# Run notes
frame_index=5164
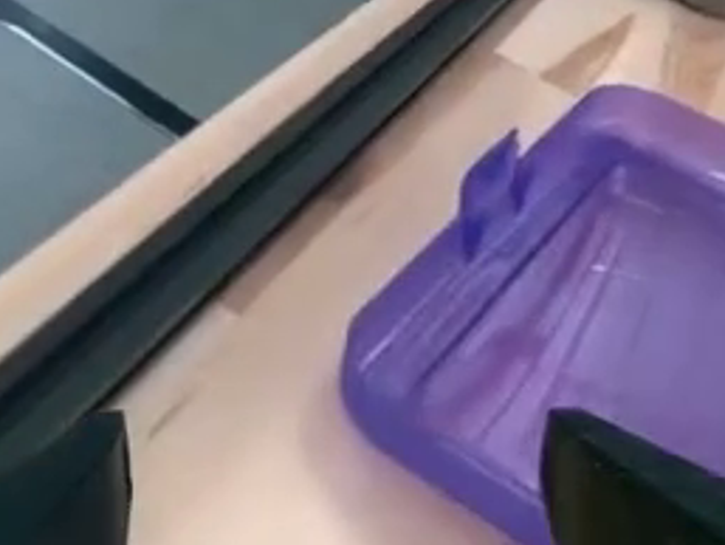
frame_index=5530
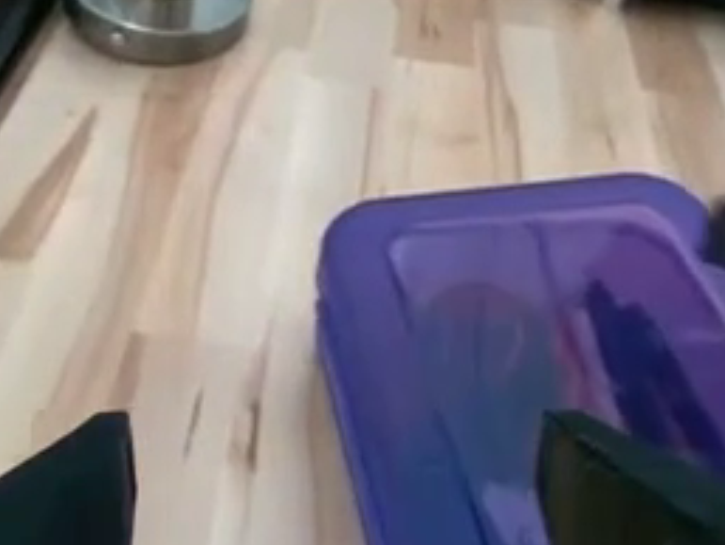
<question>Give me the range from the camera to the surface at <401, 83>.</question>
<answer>474 mm</answer>
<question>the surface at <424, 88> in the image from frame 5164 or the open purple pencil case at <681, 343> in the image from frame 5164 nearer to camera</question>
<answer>the open purple pencil case at <681, 343> in the image from frame 5164</answer>
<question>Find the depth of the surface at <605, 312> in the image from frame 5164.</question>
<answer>297 mm</answer>
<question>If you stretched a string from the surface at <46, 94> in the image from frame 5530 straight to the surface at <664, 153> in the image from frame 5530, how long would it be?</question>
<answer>300 mm</answer>
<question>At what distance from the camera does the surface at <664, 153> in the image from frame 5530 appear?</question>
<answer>464 mm</answer>
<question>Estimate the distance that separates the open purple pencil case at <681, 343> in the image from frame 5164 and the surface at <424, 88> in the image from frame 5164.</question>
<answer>129 mm</answer>
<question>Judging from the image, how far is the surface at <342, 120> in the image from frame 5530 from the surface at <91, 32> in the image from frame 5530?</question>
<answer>133 mm</answer>
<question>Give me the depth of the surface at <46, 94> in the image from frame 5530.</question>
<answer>423 mm</answer>
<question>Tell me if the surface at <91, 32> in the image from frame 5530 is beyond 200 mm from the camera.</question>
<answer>yes</answer>
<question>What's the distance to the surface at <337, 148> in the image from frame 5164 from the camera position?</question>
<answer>287 mm</answer>
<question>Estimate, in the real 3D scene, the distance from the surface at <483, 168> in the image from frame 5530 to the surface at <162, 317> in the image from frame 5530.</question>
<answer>174 mm</answer>
